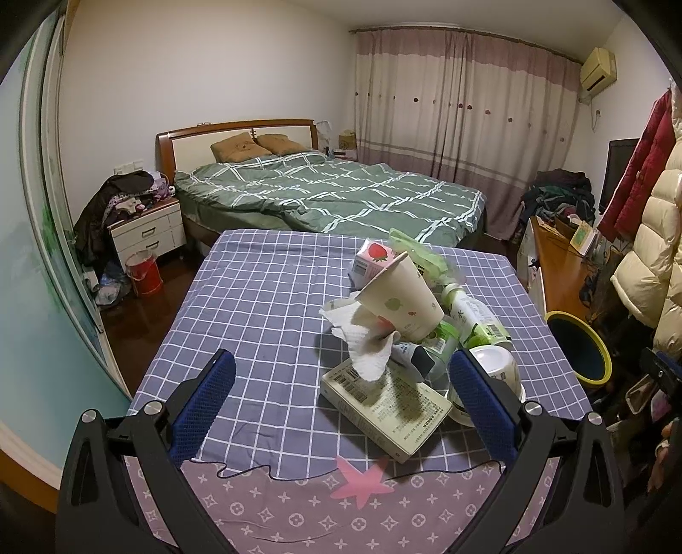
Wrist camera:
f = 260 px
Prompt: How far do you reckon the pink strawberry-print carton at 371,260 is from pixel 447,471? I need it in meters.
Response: 0.31 meters.

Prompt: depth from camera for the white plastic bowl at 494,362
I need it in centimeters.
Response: 21 centimeters.

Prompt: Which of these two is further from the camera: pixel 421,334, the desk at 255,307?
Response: The desk at 255,307.

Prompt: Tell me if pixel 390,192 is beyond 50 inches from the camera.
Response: Yes.

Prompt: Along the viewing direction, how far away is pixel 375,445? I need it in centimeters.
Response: 22 centimeters.

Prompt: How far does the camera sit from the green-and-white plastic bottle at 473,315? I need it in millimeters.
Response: 312 millimeters.

